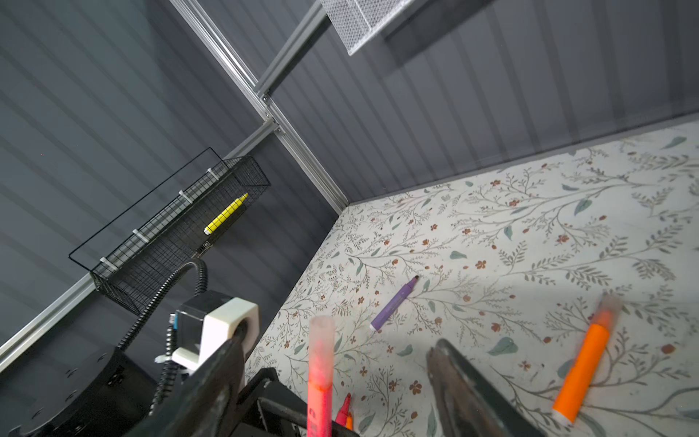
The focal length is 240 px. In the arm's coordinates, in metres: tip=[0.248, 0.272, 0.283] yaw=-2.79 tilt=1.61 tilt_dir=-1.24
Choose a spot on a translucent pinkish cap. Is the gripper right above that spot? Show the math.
Translucent pinkish cap: at (321, 337)
Spot straight below the gripper: below the image
Error right in the image ≈ -0.025 m
Error up in the image ≈ 0.034 m
Image right, in the arm's axes = (cos(yaw), sin(yaw)) = (cos(-2.79), sin(-2.79)) = (-0.939, -0.344)
Image up, in the arm's axes = (-sin(yaw), cos(yaw)) = (0.344, -0.939)
Move = error right * image right + error up * image up = -0.025 * (-0.939, -0.344) + 0.034 * (0.344, -0.939) = (0.035, -0.023) m
New position = tip + move = (0.248, 0.272) + (0.035, -0.023) = (0.283, 0.249) m
Length of the move = sqrt(0.035^2 + (-0.023)^2) = 0.042 m
Lined up (within 0.02 m)? 0.042 >= 0.02, so no
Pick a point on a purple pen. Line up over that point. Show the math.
Purple pen: at (406, 288)
Spot straight below the gripper: below the image
Error right in the image ≈ -0.023 m
Error up in the image ≈ 0.283 m
Image right, in the arm's axes = (cos(yaw), sin(yaw)) = (cos(-2.79), sin(-2.79)) = (-0.939, -0.344)
Image up, in the arm's axes = (-sin(yaw), cos(yaw)) = (0.344, -0.939)
Move = error right * image right + error up * image up = -0.023 * (-0.939, -0.344) + 0.283 * (0.344, -0.939) = (0.119, -0.258) m
New position = tip + move = (0.248, 0.272) + (0.119, -0.258) = (0.367, 0.014) m
Length of the move = sqrt(0.119^2 + (-0.258)^2) = 0.284 m
Lined up before the move (within 0.02 m)? 0.284 >= 0.02, so no
